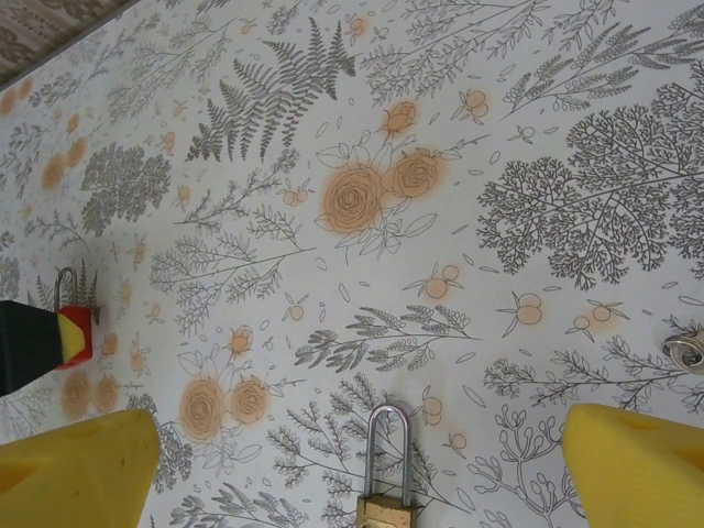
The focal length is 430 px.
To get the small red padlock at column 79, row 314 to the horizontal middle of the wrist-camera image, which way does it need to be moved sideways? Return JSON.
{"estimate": "right"}

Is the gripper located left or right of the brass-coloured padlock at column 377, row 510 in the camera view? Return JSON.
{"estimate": "left"}

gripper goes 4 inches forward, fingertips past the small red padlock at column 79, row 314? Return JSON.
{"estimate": false}

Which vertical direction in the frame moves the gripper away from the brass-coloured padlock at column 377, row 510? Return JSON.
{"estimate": "up"}

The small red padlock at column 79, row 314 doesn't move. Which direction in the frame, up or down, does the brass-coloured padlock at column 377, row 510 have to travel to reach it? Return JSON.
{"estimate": "up"}

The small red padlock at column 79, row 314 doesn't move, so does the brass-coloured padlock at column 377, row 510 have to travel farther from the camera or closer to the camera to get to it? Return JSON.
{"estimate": "farther"}

